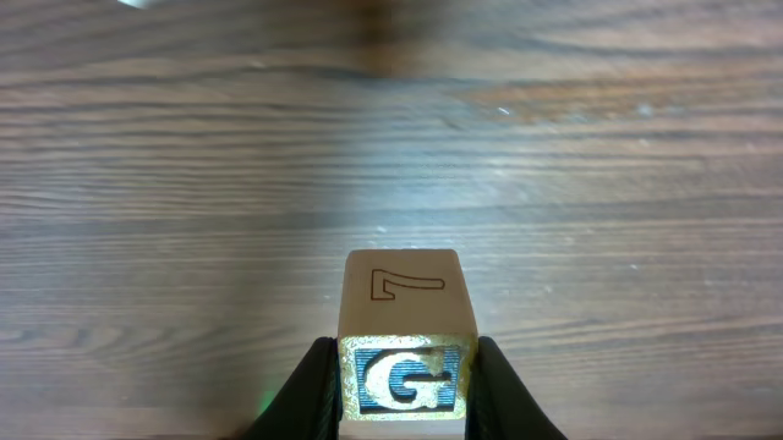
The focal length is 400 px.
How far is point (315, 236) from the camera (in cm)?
19.1
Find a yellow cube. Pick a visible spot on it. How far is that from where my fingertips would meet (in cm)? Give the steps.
Where the fingertips would meet: at (389, 361), depth ≈ 9.5 cm
Yellow cube: at (406, 334), depth ≈ 7.9 cm
Ahead = object depth - fingertip depth = 7.9 - 9.5 = -1.6 cm
Right of the fingertips ≈ 0.4 cm
Down from the fingertips ≈ -1.1 cm
Straight-line distance = √(ahead² + right² + down²) = √((-1.6)² + 0.4² + (-1.1)²) = 2.0 cm
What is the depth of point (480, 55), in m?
0.13
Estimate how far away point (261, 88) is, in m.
0.14
